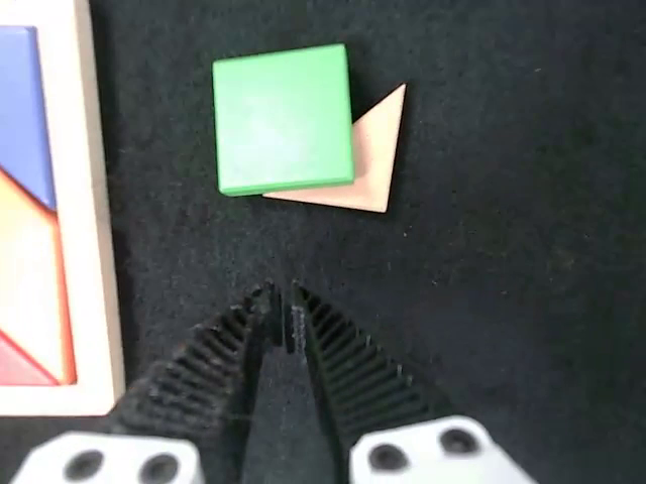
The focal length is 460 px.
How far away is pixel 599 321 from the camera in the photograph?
0.141 meters

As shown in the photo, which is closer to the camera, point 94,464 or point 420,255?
point 94,464

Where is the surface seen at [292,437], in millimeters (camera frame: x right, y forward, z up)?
(-8, 148, -65)

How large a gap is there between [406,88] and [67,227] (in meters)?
0.103

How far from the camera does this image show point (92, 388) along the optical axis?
0.454ft

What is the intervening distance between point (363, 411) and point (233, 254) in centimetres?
6.7

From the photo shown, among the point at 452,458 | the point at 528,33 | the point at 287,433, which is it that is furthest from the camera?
the point at 287,433

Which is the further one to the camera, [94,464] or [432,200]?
[432,200]

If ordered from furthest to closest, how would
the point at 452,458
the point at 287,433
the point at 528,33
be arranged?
the point at 287,433 → the point at 528,33 → the point at 452,458

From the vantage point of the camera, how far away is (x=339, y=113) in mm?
114

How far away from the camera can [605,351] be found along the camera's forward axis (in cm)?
14.3

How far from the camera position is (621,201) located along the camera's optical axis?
0.135 meters

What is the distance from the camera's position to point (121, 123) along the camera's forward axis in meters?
0.129

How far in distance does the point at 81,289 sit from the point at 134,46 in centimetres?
7.0

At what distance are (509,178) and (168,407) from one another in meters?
0.108

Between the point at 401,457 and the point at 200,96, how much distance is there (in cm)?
10.3

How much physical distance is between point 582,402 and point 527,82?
0.331 ft

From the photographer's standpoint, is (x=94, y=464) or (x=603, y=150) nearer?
(x=94, y=464)

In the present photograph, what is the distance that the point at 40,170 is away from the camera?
0.127 metres

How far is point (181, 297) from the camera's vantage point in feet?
0.454

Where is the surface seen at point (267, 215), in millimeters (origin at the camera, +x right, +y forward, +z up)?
(-14, 134, 6)

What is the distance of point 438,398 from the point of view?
87mm

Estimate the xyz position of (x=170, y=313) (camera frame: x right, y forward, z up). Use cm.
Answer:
(-4.5, 13.9, -2.4)
